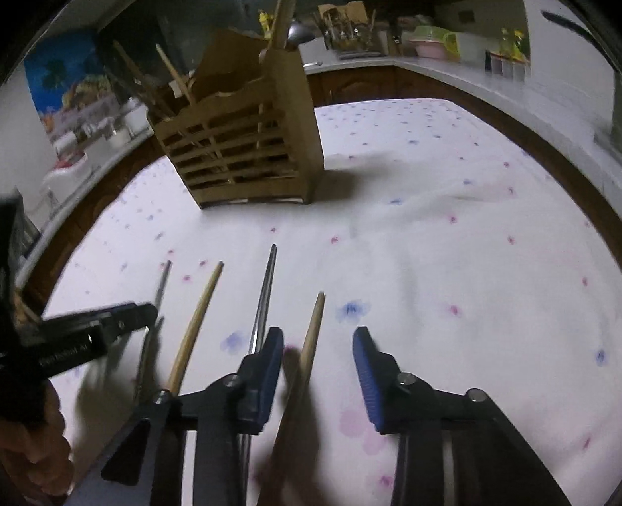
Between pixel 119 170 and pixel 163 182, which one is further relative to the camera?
pixel 119 170

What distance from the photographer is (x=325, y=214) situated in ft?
0.654

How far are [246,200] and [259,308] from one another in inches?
5.25

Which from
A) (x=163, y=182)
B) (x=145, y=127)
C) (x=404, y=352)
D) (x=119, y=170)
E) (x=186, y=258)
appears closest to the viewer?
(x=404, y=352)

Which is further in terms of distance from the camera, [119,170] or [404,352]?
[119,170]

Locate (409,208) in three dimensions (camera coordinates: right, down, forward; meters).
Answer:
(0.077, -0.036, 0.180)

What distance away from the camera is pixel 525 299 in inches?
4.14

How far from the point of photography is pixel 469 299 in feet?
0.389

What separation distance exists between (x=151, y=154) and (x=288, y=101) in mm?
1504

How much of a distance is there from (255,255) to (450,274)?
13.9 centimetres

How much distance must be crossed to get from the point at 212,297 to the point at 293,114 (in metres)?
0.152

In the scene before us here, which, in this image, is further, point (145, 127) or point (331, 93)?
point (145, 127)

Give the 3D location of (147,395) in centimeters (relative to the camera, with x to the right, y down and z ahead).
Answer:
(-11.5, 9.6, 12.1)

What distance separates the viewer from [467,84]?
348 millimetres

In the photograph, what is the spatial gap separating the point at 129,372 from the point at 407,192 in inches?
10.68

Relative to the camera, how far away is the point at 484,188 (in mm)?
176

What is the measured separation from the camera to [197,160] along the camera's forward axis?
0.215 m

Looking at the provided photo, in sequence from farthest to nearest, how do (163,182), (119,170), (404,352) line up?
1. (119,170)
2. (163,182)
3. (404,352)

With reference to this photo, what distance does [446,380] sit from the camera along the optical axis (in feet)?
0.309

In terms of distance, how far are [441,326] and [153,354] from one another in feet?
0.632

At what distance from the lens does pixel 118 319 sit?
12.3 cm

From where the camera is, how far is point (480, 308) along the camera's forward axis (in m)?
0.113

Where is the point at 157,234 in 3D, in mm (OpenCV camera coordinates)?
(-186, -25, 257)
